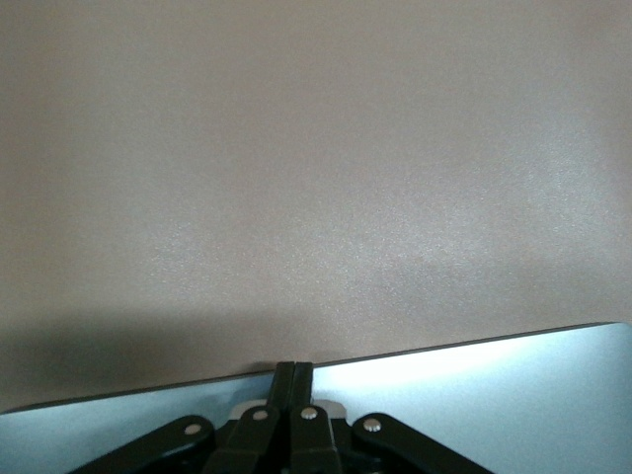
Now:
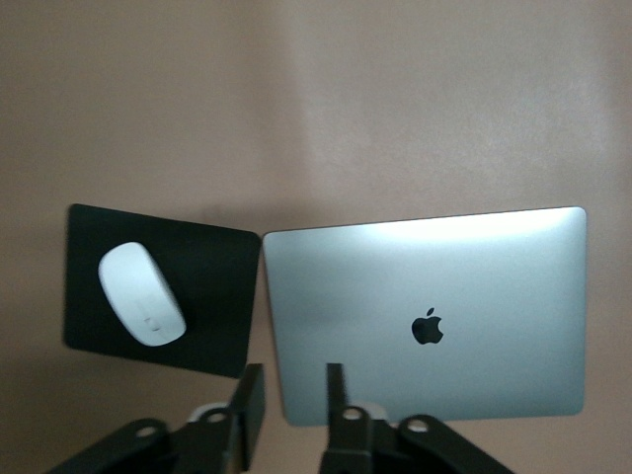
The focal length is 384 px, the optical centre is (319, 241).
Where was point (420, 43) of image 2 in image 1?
[327, 53]
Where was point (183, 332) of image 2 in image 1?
out of view
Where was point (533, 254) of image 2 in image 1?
[562, 418]
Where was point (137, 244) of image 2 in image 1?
out of view
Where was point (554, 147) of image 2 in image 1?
[558, 223]
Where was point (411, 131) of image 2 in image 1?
[320, 192]
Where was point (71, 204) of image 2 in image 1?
out of view
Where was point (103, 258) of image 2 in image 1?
out of view
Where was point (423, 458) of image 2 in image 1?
on the gripper
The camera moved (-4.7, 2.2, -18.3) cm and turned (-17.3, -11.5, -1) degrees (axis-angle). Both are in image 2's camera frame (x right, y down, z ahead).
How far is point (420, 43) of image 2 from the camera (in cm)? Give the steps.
Match in image 1: (327, 53)
Lens distortion: small
With the camera's turn undone = (327, 53) rotated by (17.3, 11.5, 1) degrees = (423, -131)
Parallax in y = -131 − 43 = -174 px
Pixels from centre = -131 − 241 = -372 px
Depth = (focal length × move down − pixels from centre × move ahead) ÷ parallax = (384 × 2.2 − (-372) × (-18.3)) ÷ (-174) = (844.8 − 6807.6) ÷ (-174) = -5962.8 ÷ (-174) = 34.3 cm
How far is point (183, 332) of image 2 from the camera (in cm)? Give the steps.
Match in image 1: out of view, so can't triangulate
Depth ≈ 39.5 cm
